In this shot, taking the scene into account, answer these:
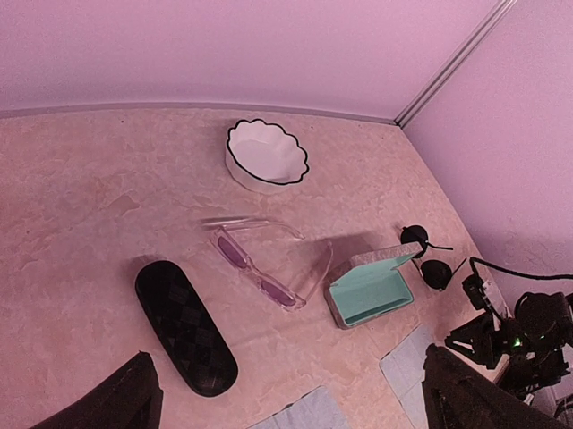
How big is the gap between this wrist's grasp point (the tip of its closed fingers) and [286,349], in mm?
301

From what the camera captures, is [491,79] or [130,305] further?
[491,79]

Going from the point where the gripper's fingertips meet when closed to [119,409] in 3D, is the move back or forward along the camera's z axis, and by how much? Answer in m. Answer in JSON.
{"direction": "back", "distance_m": 0.026}

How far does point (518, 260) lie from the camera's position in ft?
2.273

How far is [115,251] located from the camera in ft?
1.116

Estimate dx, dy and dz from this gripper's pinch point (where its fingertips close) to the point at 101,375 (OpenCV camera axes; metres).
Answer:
(-0.194, 0.116, 0.165)

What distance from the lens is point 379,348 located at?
0.432 metres

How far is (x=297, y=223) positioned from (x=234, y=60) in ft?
1.042

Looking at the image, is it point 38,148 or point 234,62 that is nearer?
point 38,148

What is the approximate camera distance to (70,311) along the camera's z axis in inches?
10.92

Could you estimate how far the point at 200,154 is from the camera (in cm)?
48.2

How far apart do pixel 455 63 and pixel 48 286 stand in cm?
102.3

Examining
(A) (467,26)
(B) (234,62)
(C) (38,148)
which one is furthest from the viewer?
(A) (467,26)

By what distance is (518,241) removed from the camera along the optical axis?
27.14 inches

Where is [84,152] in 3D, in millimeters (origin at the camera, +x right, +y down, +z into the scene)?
(-293, -91, 386)

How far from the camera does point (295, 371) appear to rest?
14.18 inches

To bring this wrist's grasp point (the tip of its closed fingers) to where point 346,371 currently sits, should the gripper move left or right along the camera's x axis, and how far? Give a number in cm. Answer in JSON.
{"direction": "right", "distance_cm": 7.8}

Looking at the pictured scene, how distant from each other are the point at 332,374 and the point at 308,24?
57.8cm

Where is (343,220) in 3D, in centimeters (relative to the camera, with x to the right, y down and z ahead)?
(9.8, 0.9, 54.9)

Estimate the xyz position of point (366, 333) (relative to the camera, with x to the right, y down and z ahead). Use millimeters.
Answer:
(117, 176, 437)

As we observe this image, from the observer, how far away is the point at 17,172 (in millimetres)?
318

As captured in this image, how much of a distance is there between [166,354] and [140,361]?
0.260 metres

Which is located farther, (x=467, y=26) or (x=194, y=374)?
(x=467, y=26)

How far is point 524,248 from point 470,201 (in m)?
0.209

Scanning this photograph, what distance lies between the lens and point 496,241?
747 millimetres

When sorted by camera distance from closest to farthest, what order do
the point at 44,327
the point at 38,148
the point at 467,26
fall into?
the point at 44,327 < the point at 38,148 < the point at 467,26

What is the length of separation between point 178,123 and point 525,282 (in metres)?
0.911
